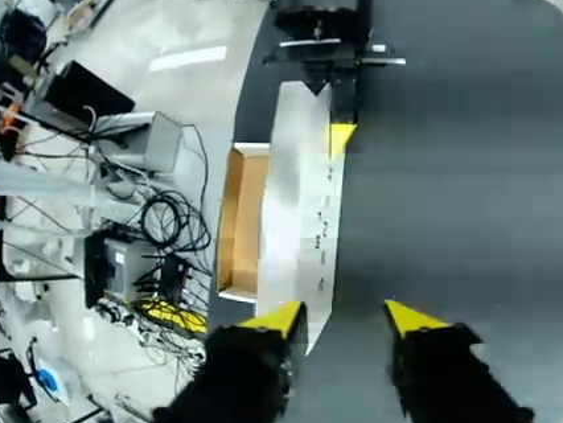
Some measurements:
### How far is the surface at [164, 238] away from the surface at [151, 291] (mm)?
approx 247 millimetres

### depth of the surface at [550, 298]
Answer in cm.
26.2 centimetres.

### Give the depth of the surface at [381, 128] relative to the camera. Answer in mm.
Maybe 353 millimetres.

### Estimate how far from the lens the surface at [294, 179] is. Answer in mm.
It's 197 millimetres away.

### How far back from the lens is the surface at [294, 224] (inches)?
The camera is 7.9 inches from the surface at [294, 224].

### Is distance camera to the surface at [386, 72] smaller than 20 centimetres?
no

